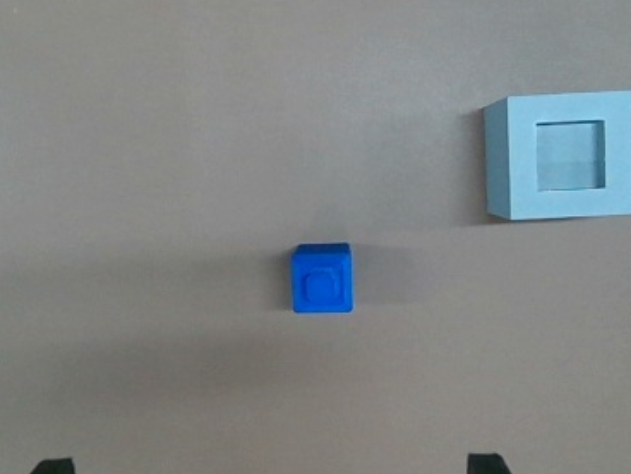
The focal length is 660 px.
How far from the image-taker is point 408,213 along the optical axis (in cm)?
56.9

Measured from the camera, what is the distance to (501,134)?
19.87 inches

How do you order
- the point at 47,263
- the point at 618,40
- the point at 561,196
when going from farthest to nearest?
the point at 47,263
the point at 618,40
the point at 561,196

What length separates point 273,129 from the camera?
1.860 ft

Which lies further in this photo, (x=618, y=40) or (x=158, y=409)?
(x=158, y=409)

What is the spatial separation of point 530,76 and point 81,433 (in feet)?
1.655

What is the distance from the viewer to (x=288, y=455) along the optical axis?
1.945ft

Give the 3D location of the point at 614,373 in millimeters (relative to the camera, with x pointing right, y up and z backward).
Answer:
(261, -119, -574)

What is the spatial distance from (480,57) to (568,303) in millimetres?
224

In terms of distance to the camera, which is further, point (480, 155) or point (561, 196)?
point (480, 155)

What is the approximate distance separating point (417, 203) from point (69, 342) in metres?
0.332

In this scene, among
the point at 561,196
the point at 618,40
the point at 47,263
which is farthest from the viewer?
the point at 47,263

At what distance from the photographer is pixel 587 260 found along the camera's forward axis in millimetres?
566

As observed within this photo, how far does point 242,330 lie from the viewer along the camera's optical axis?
1.916ft

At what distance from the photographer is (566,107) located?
0.479 meters

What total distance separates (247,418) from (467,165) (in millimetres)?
293

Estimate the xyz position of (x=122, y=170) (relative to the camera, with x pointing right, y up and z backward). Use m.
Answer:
(-0.168, 0.058, -0.575)

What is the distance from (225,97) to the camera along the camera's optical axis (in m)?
0.566

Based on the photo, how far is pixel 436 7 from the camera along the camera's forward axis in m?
0.552

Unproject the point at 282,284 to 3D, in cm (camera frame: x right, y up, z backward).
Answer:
(-2.9, -4.1, -57.9)

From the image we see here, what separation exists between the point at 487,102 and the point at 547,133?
0.084m

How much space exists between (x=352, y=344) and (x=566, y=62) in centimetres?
30.2
